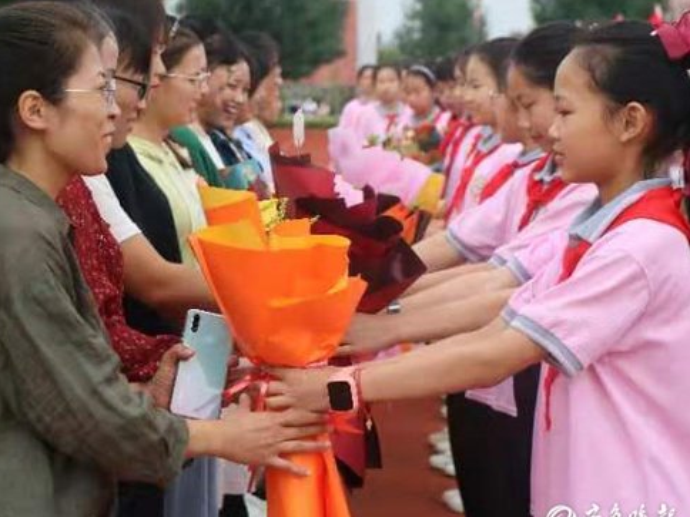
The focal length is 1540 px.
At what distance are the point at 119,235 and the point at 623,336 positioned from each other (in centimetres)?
112

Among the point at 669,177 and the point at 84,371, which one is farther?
the point at 669,177

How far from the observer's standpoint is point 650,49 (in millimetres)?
2776

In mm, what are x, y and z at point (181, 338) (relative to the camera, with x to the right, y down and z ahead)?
(-308, 150, 2902)

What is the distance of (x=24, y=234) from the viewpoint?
2.18 meters

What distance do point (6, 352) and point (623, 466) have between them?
3.54ft

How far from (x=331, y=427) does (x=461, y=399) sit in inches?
66.5

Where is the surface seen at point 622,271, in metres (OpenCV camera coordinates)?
(0.46, 0.02, 2.57)

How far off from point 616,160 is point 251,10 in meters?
40.4

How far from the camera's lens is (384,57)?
64.6 metres

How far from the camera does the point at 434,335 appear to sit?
128 inches

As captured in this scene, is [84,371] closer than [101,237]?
Yes

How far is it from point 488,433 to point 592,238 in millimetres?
1615

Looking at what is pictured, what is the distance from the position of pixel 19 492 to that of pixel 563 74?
125cm

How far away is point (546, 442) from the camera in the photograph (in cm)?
280

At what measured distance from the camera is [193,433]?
2.50 metres

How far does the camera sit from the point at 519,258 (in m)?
3.54

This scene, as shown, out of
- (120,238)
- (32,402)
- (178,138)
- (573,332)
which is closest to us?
(32,402)

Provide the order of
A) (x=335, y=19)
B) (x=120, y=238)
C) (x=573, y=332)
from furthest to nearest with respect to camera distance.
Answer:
(x=335, y=19), (x=120, y=238), (x=573, y=332)

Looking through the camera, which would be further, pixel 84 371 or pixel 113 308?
pixel 113 308

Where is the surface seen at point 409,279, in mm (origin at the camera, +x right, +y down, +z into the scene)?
(131, 43, 3098)

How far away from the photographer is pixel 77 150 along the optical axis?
7.75 ft

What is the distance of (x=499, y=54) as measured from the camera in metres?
5.27
